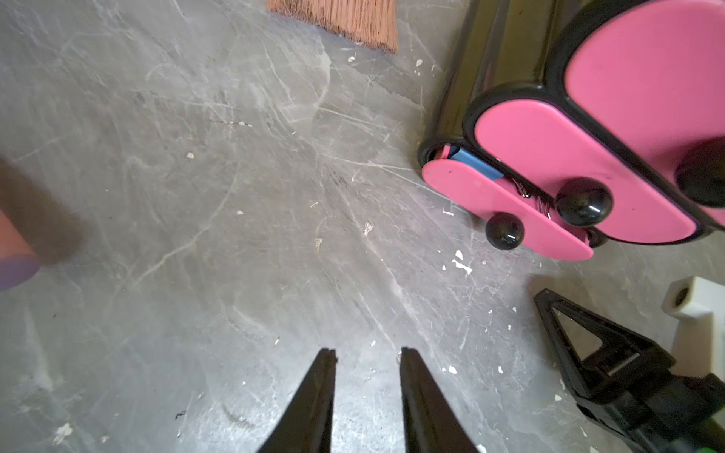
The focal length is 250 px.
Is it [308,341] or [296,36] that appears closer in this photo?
[308,341]

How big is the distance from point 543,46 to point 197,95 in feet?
0.746

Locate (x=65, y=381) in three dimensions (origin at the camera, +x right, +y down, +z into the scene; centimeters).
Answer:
(-16.8, 8.5, 14.1)

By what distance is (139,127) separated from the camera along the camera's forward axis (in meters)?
0.172

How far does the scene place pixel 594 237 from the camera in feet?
0.763

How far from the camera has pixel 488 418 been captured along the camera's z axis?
8.94 inches

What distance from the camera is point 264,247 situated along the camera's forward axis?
18.7 centimetres

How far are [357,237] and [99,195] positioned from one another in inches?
6.76

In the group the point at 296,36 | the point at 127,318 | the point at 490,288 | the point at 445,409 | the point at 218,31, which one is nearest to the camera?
the point at 445,409

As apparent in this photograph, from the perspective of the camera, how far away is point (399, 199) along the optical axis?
23.0cm

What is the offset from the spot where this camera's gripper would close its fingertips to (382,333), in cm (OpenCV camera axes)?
(1.5, 3.6, 11.1)

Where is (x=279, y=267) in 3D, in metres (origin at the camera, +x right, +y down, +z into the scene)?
(-0.063, 0.033, 0.188)

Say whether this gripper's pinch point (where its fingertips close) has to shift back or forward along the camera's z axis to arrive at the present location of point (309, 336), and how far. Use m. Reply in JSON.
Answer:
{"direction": "forward", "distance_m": 0.092}

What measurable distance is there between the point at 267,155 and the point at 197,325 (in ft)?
0.398

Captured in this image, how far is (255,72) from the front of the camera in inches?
8.07

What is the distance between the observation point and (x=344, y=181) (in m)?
0.216

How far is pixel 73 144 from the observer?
159 millimetres

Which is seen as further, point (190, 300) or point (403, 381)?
point (190, 300)

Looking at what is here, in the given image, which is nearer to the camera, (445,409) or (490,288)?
(445,409)

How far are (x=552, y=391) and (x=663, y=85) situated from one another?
0.269m

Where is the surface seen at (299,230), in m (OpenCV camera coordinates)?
(-0.050, 0.007, 0.197)

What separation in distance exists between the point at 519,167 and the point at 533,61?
0.069 metres

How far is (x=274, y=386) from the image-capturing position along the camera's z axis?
0.175m

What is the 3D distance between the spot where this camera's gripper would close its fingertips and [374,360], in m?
0.118

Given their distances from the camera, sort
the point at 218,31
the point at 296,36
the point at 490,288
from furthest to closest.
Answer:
the point at 490,288 → the point at 296,36 → the point at 218,31

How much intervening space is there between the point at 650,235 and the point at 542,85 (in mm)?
165

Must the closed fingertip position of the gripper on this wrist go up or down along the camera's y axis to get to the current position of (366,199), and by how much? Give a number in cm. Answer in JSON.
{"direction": "up", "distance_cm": 6.7}
